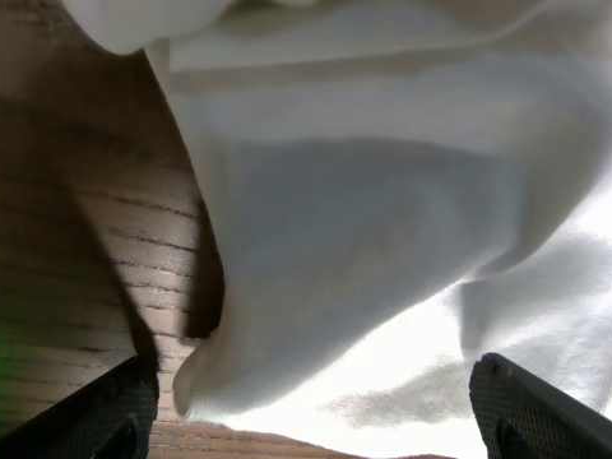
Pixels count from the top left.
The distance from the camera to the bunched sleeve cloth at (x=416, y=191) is 7.7 cm.
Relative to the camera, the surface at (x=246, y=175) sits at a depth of 7.3 cm.
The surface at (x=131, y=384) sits 8.3 cm from the camera.
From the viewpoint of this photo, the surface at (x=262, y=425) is 9.0 cm away.
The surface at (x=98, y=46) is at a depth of 6.3 cm.
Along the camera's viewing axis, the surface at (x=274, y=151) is 7.2 cm out.
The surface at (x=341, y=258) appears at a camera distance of 7.9 cm.
